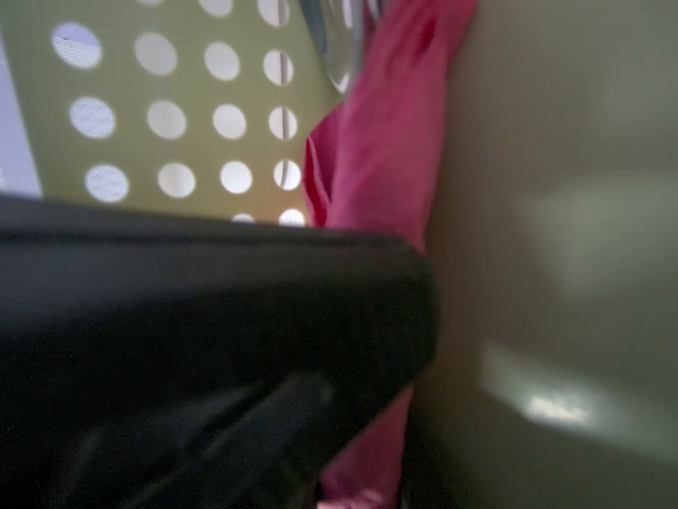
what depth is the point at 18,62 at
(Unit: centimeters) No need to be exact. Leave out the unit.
10

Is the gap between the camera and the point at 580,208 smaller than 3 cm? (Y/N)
N

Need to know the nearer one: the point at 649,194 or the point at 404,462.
point at 649,194

